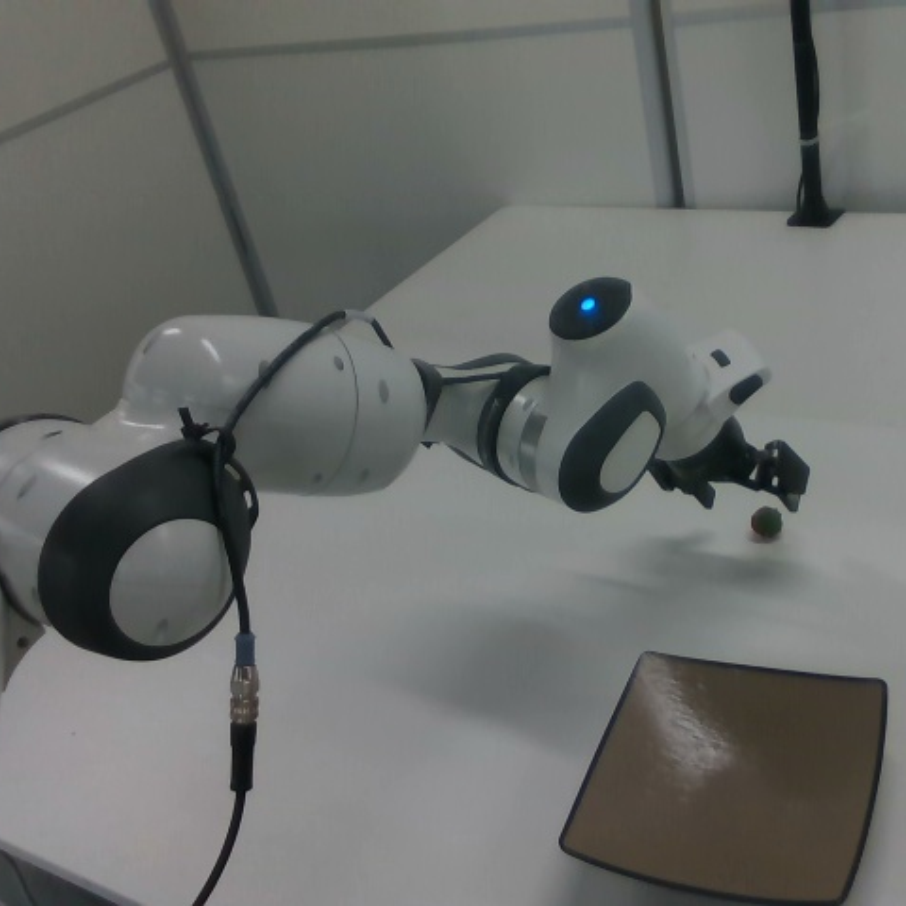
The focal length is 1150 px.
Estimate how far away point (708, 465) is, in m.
1.016
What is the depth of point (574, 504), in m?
0.898
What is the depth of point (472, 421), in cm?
93.5
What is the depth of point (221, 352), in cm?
64.8
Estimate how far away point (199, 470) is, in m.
0.601
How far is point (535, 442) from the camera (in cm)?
89.0
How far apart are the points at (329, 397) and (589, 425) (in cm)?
24.6
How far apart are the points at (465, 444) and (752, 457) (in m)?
0.272
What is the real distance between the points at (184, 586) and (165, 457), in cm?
7.0
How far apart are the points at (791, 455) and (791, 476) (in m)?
0.019
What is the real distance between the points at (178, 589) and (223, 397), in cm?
12.1
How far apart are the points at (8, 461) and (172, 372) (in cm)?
9.8
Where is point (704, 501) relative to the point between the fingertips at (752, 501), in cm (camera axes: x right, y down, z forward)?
-4.6, 0.0, 1.0
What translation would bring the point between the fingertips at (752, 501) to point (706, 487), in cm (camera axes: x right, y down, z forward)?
-4.4, -1.3, 1.3
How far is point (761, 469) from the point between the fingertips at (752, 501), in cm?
7.1
